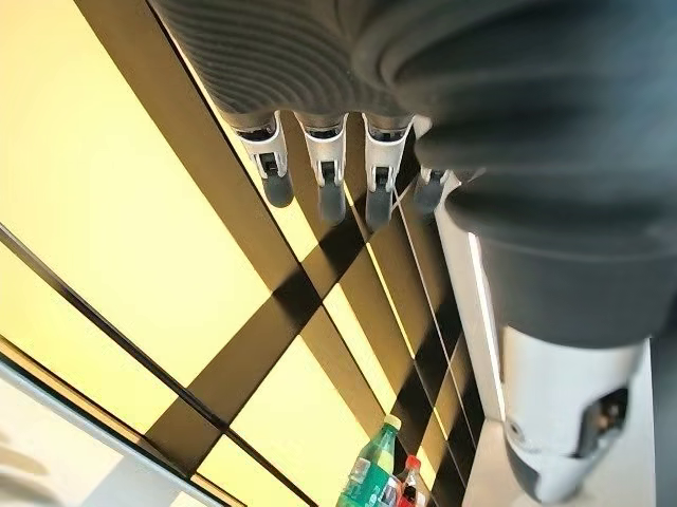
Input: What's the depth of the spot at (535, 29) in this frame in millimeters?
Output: Roughly 45 mm
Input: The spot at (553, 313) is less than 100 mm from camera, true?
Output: Yep
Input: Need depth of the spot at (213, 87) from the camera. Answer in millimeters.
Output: Roughly 87 mm
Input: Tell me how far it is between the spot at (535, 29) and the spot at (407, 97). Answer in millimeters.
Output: Roughly 24 mm
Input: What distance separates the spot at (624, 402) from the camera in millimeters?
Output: Roughly 73 mm
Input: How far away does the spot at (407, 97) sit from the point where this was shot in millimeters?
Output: Roughly 64 mm
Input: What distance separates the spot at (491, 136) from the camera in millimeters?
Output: Roughly 54 mm
